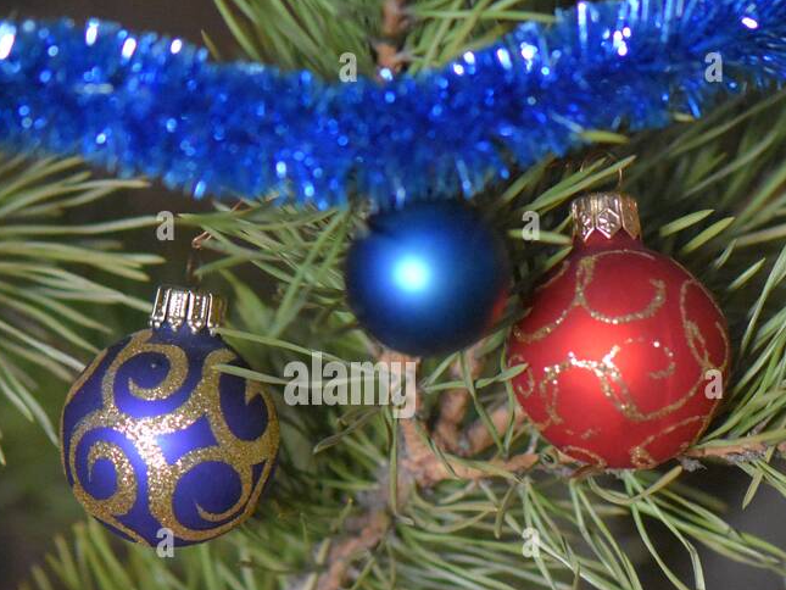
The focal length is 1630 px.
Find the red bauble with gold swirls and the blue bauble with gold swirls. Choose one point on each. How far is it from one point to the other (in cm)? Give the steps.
Red bauble with gold swirls: at (619, 345), depth ≈ 25.6 cm
Blue bauble with gold swirls: at (169, 429), depth ≈ 27.7 cm
Offset in the image plane ≈ 7.4 cm
Depth offset = 27.7 - 25.6 = 2.1 cm
Straight-line distance = √(offset in the image plane² + depth offset²) = √(7.4² + 2.1²) = 7.7 cm
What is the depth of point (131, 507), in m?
0.282
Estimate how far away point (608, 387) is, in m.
0.257
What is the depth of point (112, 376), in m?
0.283
